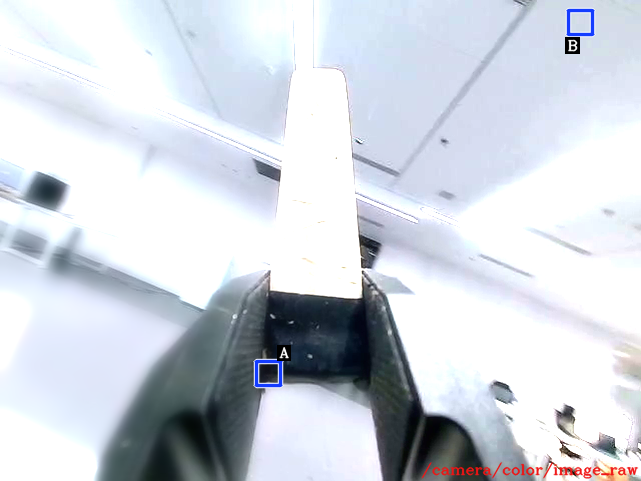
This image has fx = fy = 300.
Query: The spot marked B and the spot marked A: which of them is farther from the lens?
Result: The spot marked B
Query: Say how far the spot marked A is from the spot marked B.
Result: Roughly 225.4cm
